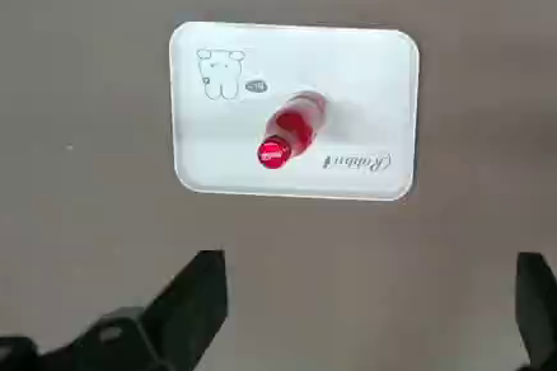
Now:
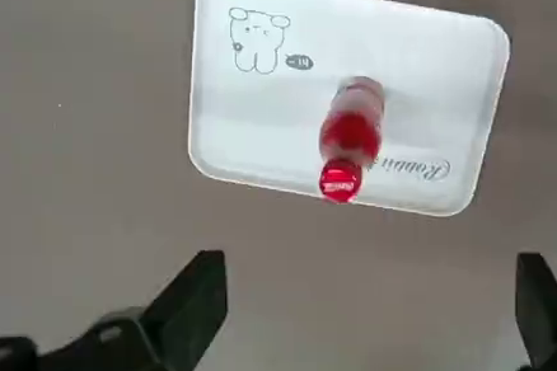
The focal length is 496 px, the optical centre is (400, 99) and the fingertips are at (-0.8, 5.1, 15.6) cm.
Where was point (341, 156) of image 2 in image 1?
[276, 135]
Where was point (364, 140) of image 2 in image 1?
[298, 127]
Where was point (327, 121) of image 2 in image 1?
[271, 118]
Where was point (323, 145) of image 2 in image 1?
[266, 132]
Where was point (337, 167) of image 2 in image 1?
[271, 141]
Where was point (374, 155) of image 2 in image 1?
[308, 139]
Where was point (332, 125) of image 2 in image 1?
[273, 119]
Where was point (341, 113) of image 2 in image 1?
[281, 112]
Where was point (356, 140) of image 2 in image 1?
[290, 126]
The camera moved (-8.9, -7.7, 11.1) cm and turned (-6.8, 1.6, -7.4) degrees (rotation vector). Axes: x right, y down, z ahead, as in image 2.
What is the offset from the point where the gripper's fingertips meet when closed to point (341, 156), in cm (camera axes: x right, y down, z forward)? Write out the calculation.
Match in image 1: (276, 135)
Lens distortion: small
With the camera's turn undone = (276, 135) rotated by (6.8, -1.6, 7.4) degrees = (261, 59)
Shift in y = 59 − 156 = -97 px
Pixels from centre = 59 − 99 = -40 px
Depth = (focal length × move down − pixels from centre × move ahead) / shift = (496 × (-7.7) − (-40) × 11.1) / (-97) = (-3819.2 − (-444)) / (-97) = -3375.2 / (-97) = 34.8 cm
Right of the camera = (x − centre x) × depth / focal length = (341 − 400) × 34.8 / 496 = -4.1 cm
Down from the camera = (y − centre y) × depth / focal length = (156 − 99) × 34.8 / 496 = 4.0 cm
From the fingertips = (right, down, depth) − fingertips = (-4.1, 4.0, 34.8) − (-0.8, 5.1, 15.6) = (-3.3, -1.1, 19.2) cm
Would the fingertips close on that exact spot? no
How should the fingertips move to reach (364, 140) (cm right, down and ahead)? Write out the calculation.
Match in image 1: (298, 127)
Lens distortion: small
With the camera's turn undone = (298, 127) rotated by (6.8, -1.6, 7.4) degrees = (284, 54)
Shift in y = 54 − 140 = -86 px
Pixels from centre = 54 − 99 = -45 px
Depth = (focal length × move down − pixels from centre × move ahead) / shift = (496 × (-7.7) − (-45) × 11.1) / (-86) = (-3819.2 − (-499.5)) / (-86) = -3319.7 / (-86) = 38.6 cm
Right of the camera = (x − centre x) × depth / focal length = (364 − 400) × 38.6 / 496 = -2.8 cm
Down from the camera = (y − centre y) × depth / focal length = (140 − 99) × 38.6 / 496 = 3.2 cm
From the fingertips = (right, down, depth) − fingertips = (-2.8, 3.2, 38.6) − (-0.8, 5.1, 15.6) = (-2.0, -1.9, 23.0) cm
Would the fingertips close on that exact spot? no
